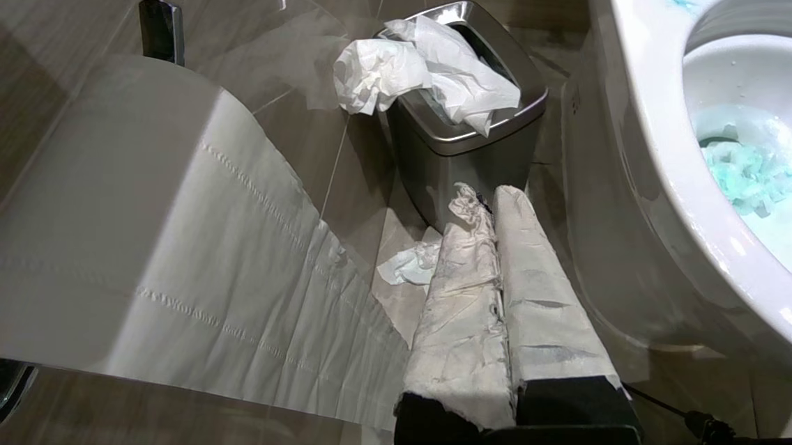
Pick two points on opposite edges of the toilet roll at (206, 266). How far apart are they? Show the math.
Real span ≈ 10.4 cm
Opposite edges: (184, 386), (238, 103)
Apparent span = √((238 − 184)² + (386 − 103)²) = 288 px
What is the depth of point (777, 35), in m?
0.527
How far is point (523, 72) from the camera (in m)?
0.611
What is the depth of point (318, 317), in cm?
27.5
